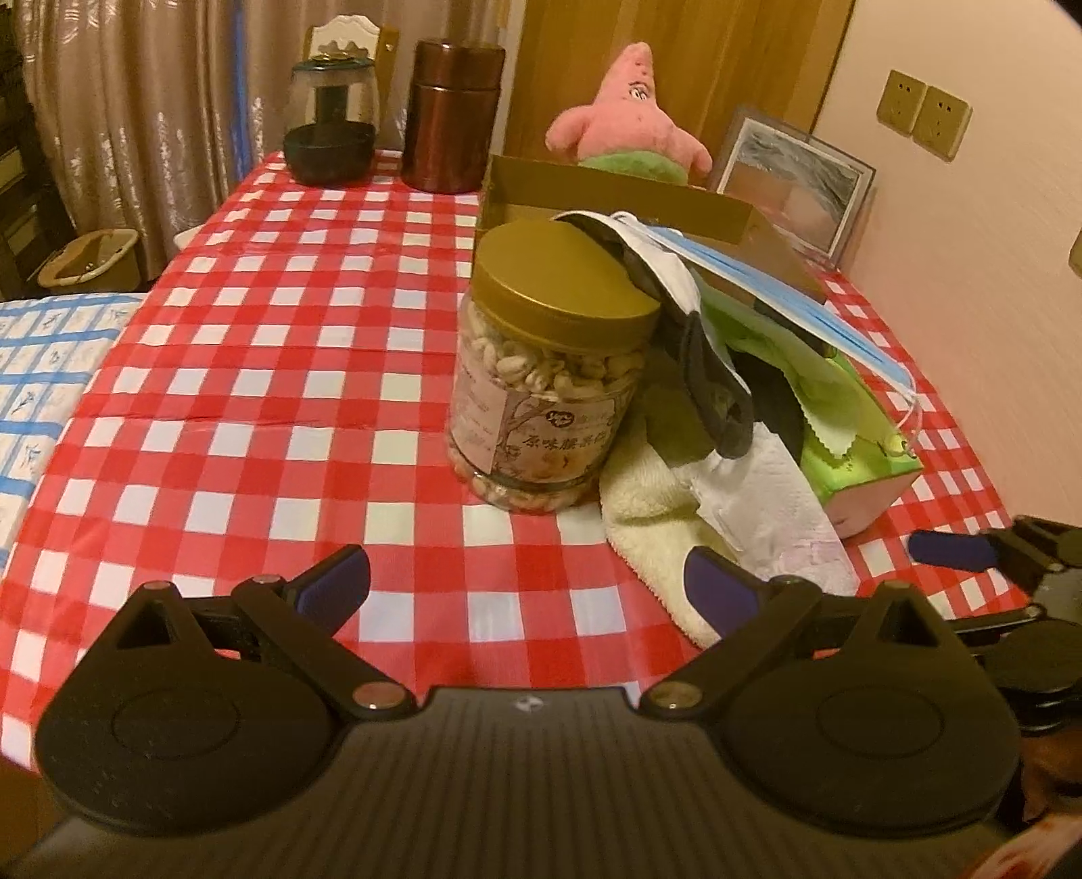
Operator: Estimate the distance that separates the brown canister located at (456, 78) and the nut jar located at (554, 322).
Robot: 45.5 cm.
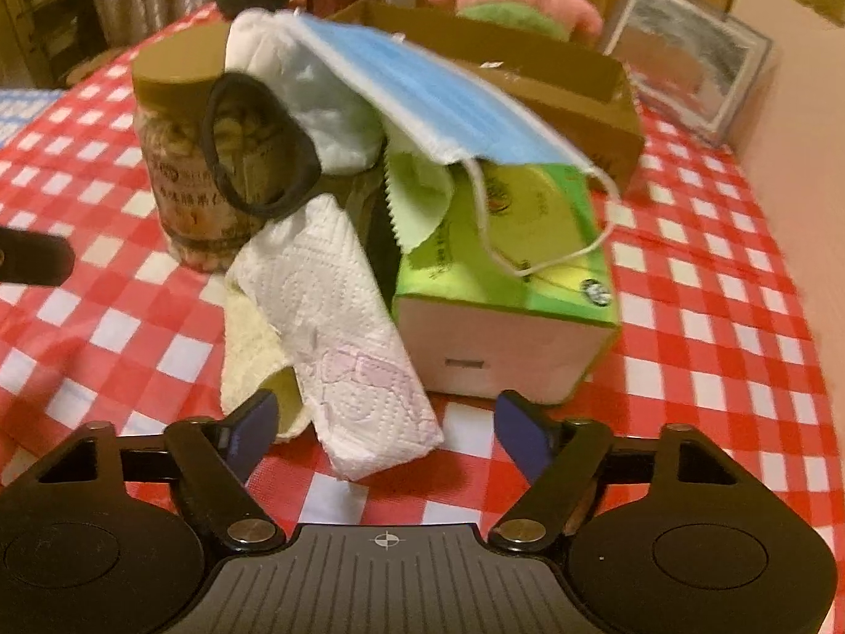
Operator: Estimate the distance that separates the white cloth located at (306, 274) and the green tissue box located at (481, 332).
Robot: 7.9 cm.
